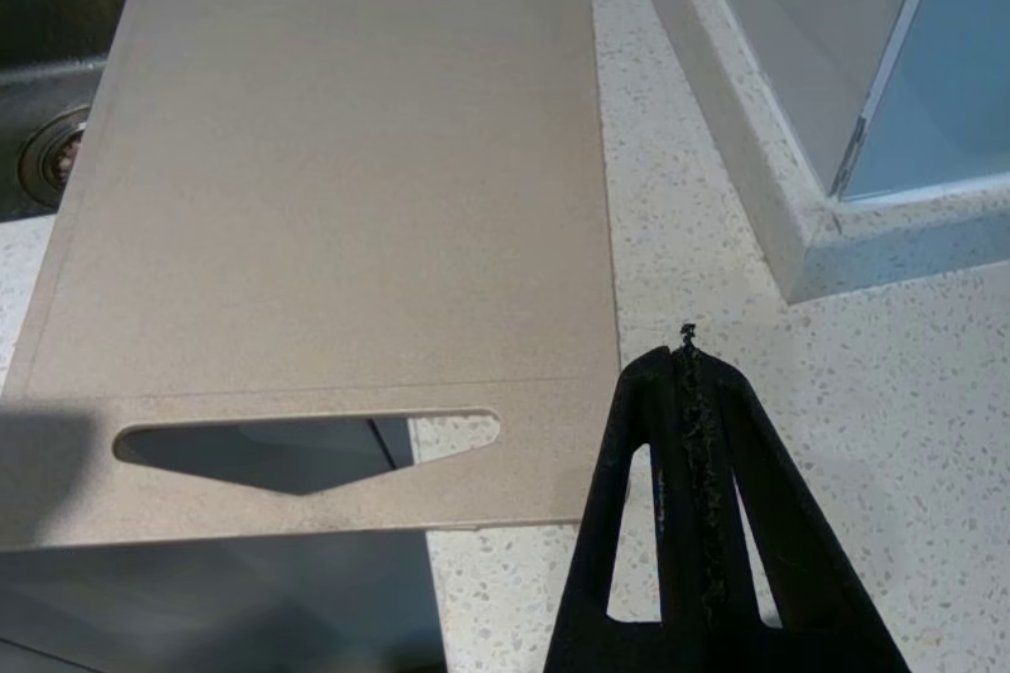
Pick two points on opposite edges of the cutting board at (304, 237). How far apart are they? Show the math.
True size ≈ 25.6 cm
Opposite edges: (46, 251), (607, 222)
Size in pixels = √((607 - 46)² + (251 - 222)²) = 562 px
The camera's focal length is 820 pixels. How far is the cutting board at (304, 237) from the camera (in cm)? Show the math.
Distance from the camera = focal length · true size / size in pixels = 820 · 25.6 / 562 = 37.4 cm
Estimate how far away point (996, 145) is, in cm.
32.5
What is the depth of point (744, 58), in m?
0.36
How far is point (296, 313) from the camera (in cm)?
35.2
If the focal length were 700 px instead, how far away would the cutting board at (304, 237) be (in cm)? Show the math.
Distance from the camera = focal length · true size / size in pixels = 700 · 25.6 / 562 = 31.9 cm
